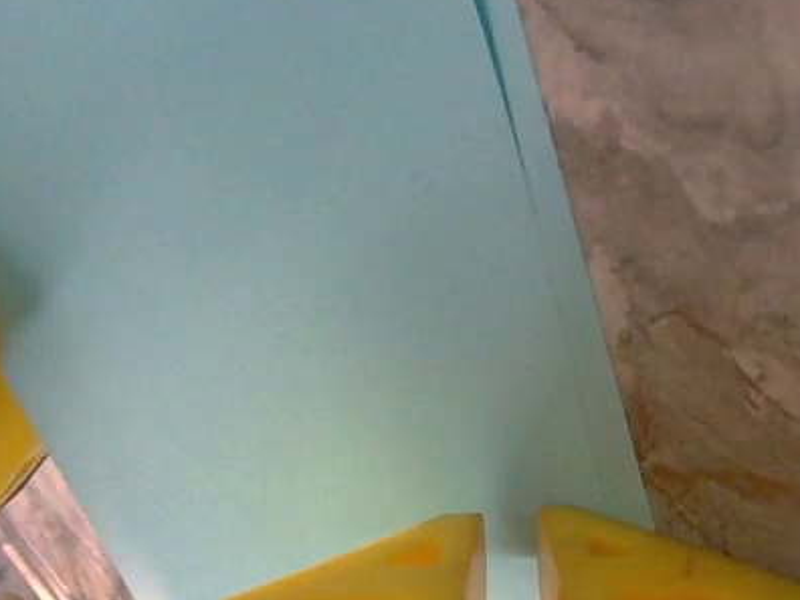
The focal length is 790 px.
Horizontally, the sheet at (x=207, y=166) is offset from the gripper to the left.
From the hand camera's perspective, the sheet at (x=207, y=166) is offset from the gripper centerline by 3.8 centimeters up.
